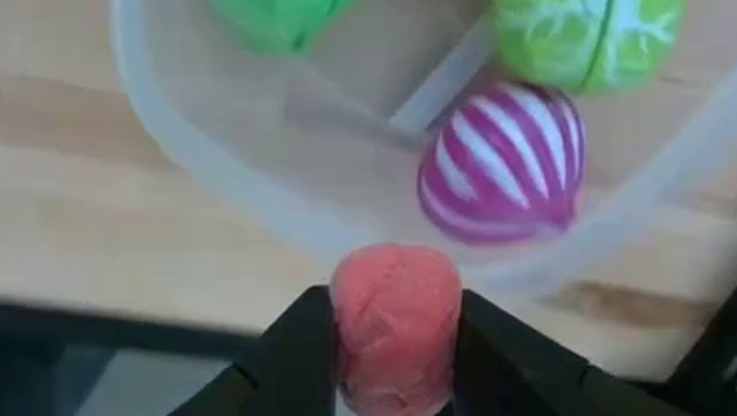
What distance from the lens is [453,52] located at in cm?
20.5

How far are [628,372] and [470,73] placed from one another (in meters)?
0.185

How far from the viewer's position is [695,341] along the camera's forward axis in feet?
0.971

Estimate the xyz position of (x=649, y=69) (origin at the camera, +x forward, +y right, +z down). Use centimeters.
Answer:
(16.4, 7.6, -3.7)

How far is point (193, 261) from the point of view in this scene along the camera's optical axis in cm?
23.6

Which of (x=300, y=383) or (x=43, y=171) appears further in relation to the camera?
(x=43, y=171)

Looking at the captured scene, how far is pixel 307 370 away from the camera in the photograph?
7.2 centimetres

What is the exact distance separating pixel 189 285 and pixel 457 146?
0.128 meters

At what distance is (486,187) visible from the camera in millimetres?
175

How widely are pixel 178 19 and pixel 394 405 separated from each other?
145 mm

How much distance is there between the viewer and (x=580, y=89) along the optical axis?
17.0 cm

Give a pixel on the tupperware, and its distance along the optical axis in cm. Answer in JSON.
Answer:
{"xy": [157, 102], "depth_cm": 20.0}

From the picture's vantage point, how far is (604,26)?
0.154 m

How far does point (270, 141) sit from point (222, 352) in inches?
4.01

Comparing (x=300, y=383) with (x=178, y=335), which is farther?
(x=178, y=335)

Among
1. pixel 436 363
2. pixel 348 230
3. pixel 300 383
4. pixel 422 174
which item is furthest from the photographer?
pixel 348 230

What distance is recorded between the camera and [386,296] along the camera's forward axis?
0.091 meters

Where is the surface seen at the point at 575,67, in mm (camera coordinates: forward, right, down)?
(162, 55, -38)
